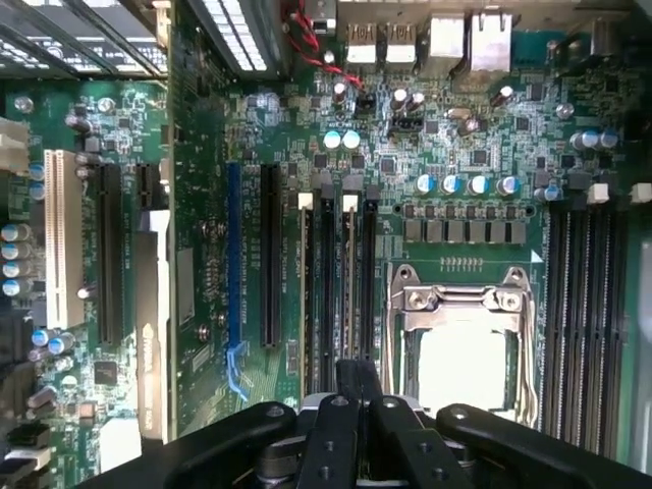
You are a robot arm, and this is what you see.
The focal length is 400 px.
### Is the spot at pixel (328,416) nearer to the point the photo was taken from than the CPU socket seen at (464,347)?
Yes.

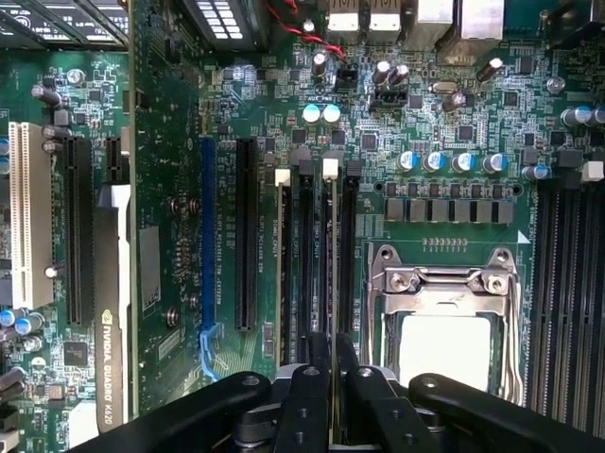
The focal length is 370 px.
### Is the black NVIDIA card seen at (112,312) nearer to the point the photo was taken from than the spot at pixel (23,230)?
Yes.

